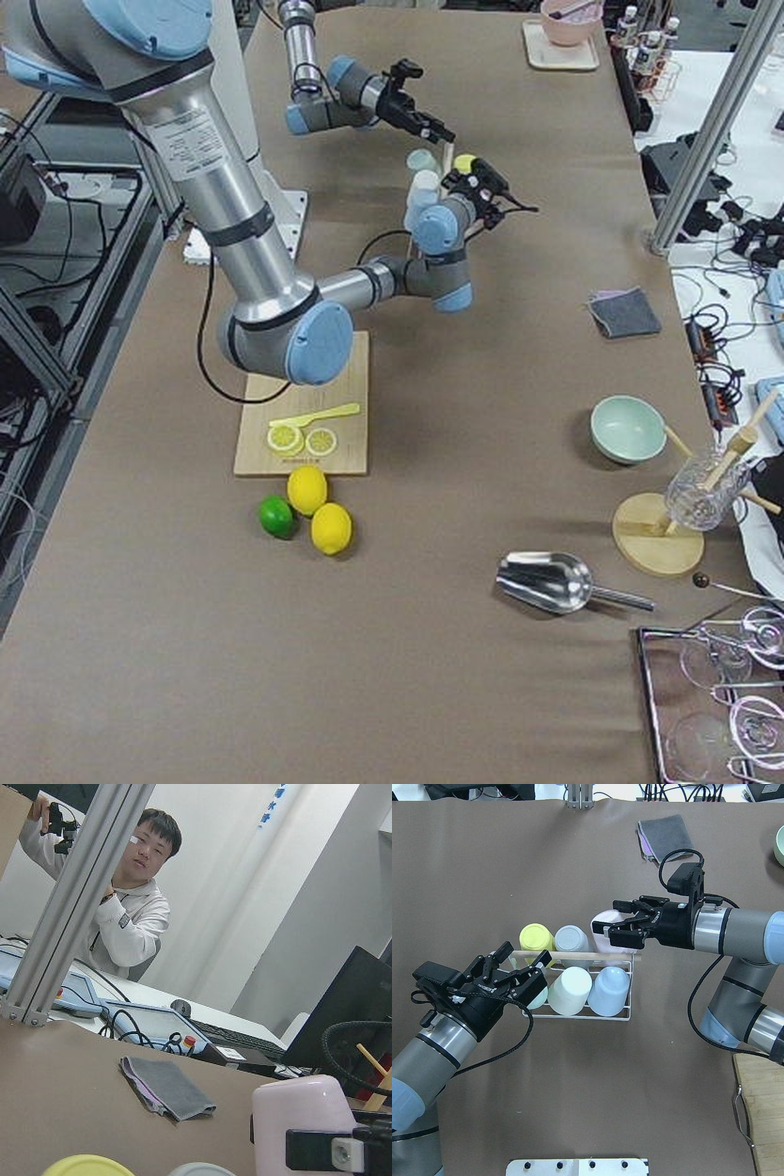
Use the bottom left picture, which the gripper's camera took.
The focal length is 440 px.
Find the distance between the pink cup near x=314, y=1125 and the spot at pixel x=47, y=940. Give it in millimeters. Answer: Approximately 454mm.
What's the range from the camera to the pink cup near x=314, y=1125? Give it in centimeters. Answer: About 27.5cm.
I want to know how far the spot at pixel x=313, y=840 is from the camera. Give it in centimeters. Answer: About 245.2cm from the camera.
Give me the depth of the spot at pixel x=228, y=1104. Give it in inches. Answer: It's roughly 29.6in from the lens.
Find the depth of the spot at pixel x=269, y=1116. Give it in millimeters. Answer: 291mm from the camera.
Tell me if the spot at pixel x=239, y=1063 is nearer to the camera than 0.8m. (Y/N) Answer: N
